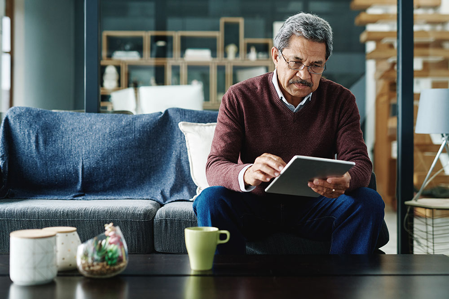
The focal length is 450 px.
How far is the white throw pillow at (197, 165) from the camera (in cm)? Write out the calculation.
Edges: (196, 122), (193, 200)
Actual size ~ 34.6 cm
Size in pixels = sqrt((196 - 193)**2 + (200 - 122)**2) = 78 px
Distance = focal length * actual size / size in pixels = 450 * 34.6 / 78 = 199.6 cm
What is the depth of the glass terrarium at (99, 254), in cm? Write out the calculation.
Edges: (104, 224), (104, 278)
Actual size ~ 10.7 cm
Size in pixels = 278 - 224 = 54 px
Distance = focal length * actual size / size in pixels = 450 * 10.7 / 54 = 89.2 cm
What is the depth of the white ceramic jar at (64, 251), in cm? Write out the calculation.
Edges: (59, 226), (73, 269)
Actual size ~ 9.8 cm
Size in pixels = sqrt((73 - 59)**2 + (269 - 226)**2) = 45 px
Distance = focal length * actual size / size in pixels = 450 * 9.8 / 45 = 98.0 cm
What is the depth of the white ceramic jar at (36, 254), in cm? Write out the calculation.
Edges: (33, 229), (33, 285)
Actual size ~ 10.8 cm
Size in pixels = 285 - 229 = 56 px
Distance = focal length * actual size / size in pixels = 450 * 10.8 / 56 = 86.8 cm
